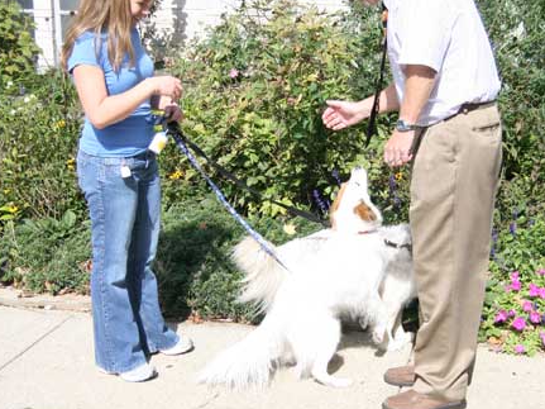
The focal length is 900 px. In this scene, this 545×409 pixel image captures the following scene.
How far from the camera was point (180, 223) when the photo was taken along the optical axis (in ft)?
18.8

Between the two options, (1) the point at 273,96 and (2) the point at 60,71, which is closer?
(1) the point at 273,96

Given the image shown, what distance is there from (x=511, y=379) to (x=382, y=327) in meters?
0.68

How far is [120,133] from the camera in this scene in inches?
161

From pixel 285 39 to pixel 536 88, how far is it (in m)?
1.80

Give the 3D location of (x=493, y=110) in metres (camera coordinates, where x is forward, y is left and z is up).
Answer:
(3.65, -0.91, 0.39)

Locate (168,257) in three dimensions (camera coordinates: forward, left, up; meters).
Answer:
(5.35, 0.61, -0.31)

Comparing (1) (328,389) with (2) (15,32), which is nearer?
(1) (328,389)

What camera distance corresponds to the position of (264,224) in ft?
18.7

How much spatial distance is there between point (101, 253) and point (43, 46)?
22.2 feet

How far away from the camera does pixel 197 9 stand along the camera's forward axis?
9857 mm

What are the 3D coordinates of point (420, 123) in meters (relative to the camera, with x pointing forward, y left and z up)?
(3.65, -0.61, 0.33)

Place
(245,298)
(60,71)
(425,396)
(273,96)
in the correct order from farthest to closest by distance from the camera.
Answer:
(60,71), (273,96), (245,298), (425,396)

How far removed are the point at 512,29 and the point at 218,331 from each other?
3206 millimetres

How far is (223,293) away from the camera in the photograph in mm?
5114

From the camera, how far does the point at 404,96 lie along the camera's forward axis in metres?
3.52

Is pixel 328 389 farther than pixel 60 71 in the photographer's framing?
No

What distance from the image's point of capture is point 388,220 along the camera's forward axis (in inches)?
220

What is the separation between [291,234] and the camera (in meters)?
5.52

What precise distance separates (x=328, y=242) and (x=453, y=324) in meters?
0.78

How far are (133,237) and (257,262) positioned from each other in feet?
2.06

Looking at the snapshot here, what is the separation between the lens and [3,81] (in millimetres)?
7495

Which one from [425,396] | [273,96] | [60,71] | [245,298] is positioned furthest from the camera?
[60,71]
